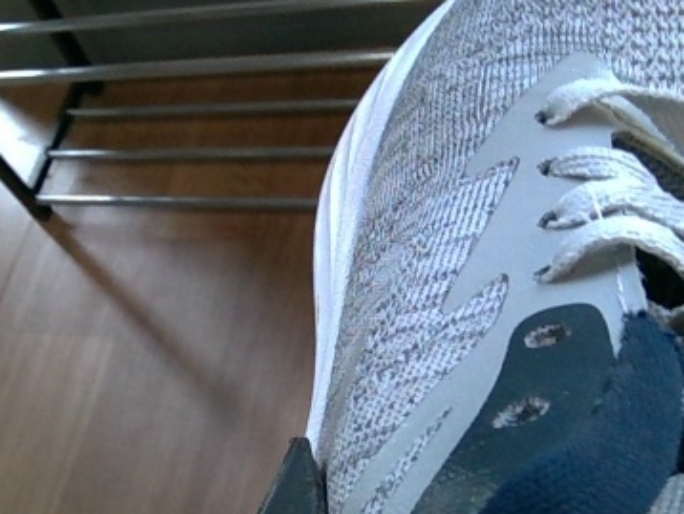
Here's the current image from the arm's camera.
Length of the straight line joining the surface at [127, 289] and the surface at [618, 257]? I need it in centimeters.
It's about 69.0cm.

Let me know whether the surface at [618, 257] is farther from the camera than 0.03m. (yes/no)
Yes.

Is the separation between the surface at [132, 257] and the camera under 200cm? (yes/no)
Yes.

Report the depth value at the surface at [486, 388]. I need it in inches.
Approximately 3.1in.

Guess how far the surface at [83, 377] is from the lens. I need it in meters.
Somewhere near 0.683m.

